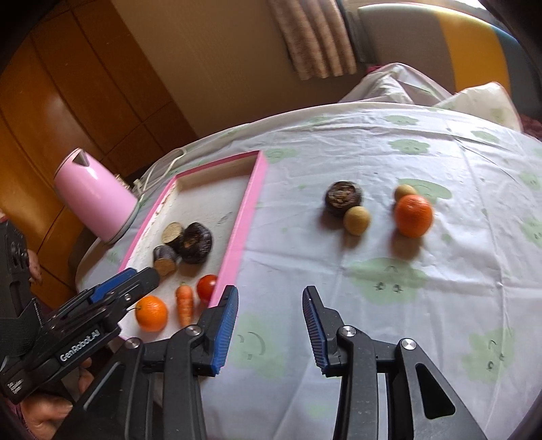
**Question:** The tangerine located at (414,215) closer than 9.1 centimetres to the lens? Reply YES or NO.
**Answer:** NO.

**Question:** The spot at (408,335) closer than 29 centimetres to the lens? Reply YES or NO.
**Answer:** YES.

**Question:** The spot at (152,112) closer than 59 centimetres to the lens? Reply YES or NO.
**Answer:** NO.

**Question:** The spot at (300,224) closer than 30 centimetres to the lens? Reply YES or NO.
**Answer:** YES.

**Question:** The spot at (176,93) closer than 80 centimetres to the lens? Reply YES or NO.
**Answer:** NO.

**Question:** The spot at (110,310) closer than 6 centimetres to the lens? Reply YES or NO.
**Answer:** NO.

